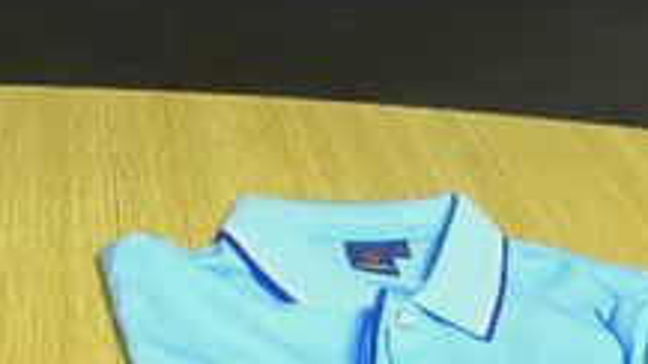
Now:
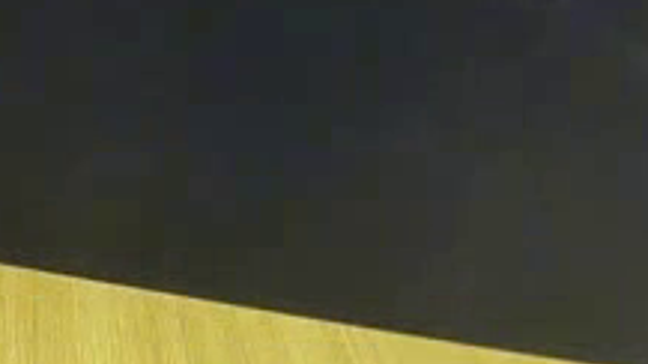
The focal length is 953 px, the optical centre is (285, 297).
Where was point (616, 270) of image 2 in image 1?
out of view
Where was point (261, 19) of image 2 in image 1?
out of view
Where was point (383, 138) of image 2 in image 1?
out of view
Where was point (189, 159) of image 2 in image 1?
out of view
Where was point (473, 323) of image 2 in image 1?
[582, 102]
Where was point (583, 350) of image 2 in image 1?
out of view
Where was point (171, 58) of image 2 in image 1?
out of view
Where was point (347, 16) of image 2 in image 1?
out of view
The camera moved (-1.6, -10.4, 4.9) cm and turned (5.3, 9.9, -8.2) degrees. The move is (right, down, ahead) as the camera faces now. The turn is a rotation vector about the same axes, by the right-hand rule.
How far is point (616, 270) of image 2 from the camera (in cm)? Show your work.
In image 1: out of view, so can't triangulate
Estimated depth ≈ 69.0 cm
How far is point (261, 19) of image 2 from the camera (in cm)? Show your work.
In image 1: out of view, so can't triangulate
Estimated depth ≈ 48.0 cm
